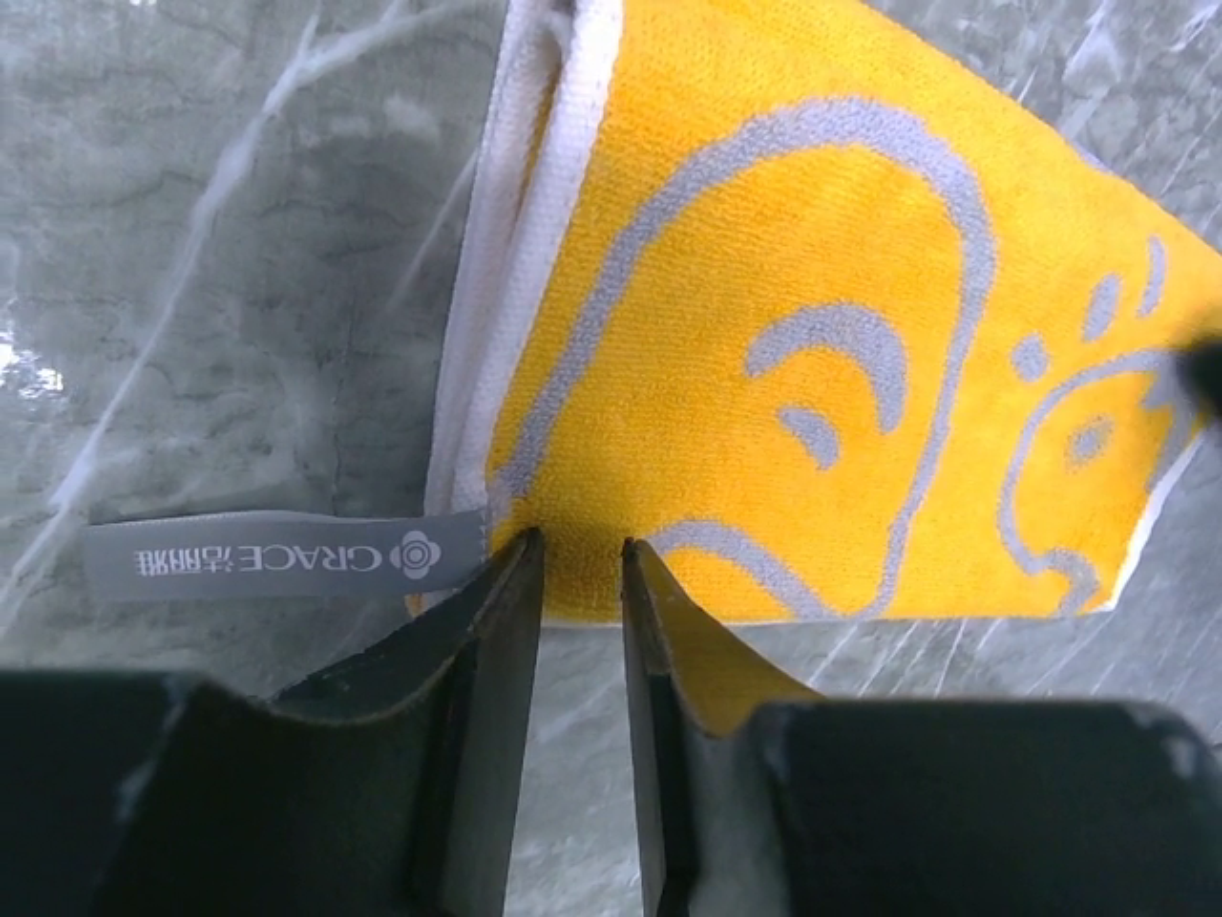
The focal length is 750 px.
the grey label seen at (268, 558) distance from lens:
5in
